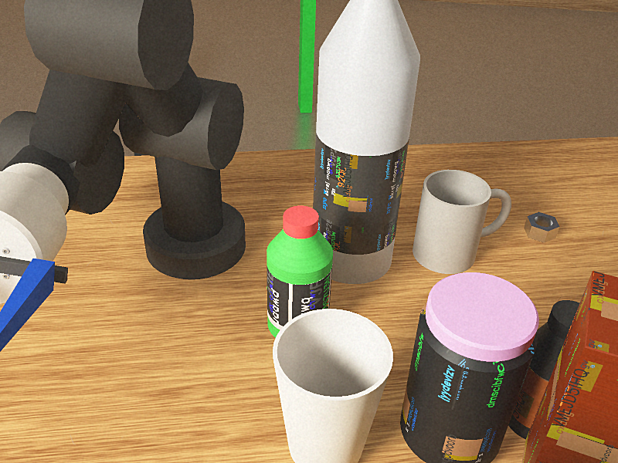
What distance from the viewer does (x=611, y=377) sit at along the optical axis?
14.70 inches

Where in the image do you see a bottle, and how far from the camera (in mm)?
(297, 268), 554 mm

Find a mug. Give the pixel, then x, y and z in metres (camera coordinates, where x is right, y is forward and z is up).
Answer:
(454, 224), at (0.146, 0.655, 0.007)

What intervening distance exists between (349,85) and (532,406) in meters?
0.30

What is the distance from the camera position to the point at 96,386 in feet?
1.85

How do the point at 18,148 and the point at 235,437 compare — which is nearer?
the point at 235,437

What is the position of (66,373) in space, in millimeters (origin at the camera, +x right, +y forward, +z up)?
(-214, 575, -125)

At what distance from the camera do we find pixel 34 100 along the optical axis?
8.511ft

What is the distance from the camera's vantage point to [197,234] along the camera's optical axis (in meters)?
0.66

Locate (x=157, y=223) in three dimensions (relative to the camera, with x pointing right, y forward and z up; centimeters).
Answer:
(-16.1, 69.2, 0.9)

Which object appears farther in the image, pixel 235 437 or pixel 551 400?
pixel 235 437

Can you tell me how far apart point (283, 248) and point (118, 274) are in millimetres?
217

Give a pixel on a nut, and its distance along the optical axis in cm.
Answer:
[541,227], 73.7 cm

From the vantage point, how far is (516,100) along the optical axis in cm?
272.3

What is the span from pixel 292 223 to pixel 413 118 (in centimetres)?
211.8

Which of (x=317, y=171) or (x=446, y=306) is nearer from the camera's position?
(x=446, y=306)

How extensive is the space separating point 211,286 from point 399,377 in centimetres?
21.4

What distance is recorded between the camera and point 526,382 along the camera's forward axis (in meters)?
0.51

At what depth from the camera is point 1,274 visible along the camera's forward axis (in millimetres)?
467

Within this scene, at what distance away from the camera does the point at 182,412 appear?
546 millimetres

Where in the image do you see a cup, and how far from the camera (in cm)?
[330,370], 51.8 cm
